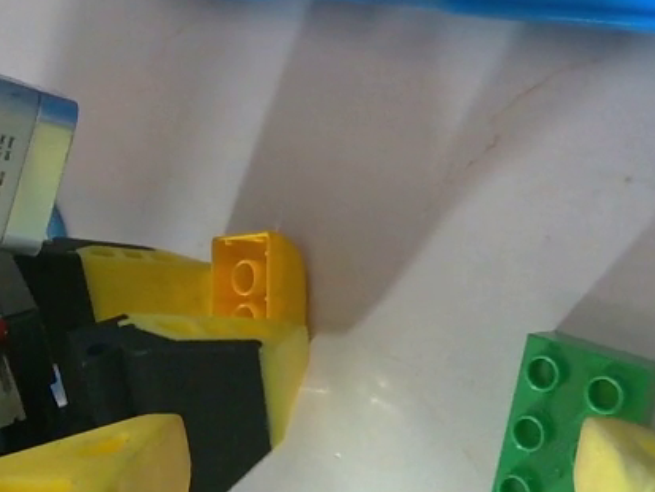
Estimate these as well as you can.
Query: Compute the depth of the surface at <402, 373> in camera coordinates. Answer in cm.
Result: 21.1 cm.
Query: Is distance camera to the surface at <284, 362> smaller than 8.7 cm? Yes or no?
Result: No.
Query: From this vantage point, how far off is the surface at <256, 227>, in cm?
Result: 26.2 cm.
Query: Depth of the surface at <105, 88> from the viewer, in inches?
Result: 13.6 in.
